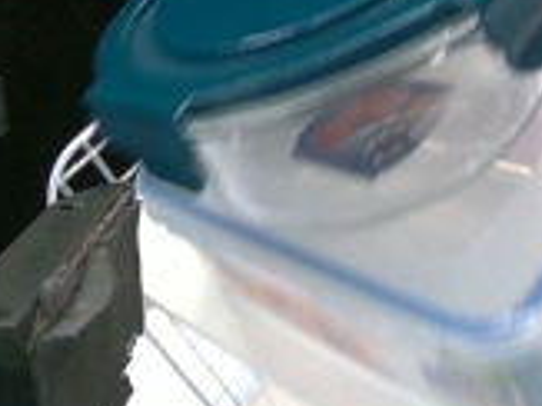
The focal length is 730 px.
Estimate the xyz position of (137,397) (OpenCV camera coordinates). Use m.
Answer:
(-0.109, 0.161, 0.609)

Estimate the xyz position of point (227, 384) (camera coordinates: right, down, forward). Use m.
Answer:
(-0.033, 0.143, 0.576)

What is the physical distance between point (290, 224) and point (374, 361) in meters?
0.06

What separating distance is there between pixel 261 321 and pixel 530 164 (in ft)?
0.47

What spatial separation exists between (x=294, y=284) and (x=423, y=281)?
2.10 inches

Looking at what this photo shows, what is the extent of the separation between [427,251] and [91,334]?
0.14 metres

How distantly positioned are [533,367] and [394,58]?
0.301 ft

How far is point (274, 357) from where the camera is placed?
301mm

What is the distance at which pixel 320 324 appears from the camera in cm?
26.0

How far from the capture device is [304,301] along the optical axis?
9.86 inches

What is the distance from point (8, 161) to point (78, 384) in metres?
1.23

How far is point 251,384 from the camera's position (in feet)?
1.86

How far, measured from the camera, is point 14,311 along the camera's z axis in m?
0.07

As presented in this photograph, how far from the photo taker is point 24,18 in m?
1.18

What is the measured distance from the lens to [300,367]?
0.29 meters

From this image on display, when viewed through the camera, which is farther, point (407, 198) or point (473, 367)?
point (407, 198)

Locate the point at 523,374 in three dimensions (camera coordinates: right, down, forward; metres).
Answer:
(0.068, 0.046, 0.190)

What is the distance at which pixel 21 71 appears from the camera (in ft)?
3.95

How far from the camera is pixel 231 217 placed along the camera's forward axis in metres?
0.26
